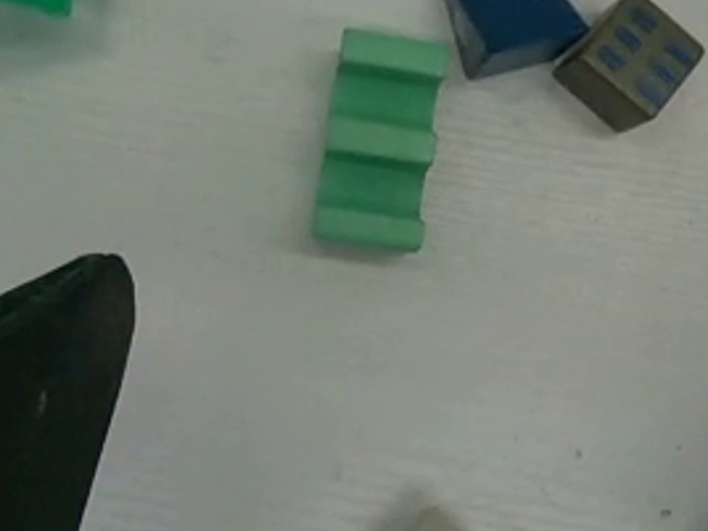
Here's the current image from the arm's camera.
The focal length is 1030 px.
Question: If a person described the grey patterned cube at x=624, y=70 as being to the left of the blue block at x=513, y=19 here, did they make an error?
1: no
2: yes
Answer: 2

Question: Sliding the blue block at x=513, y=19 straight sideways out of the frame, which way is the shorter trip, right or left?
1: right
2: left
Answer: 1

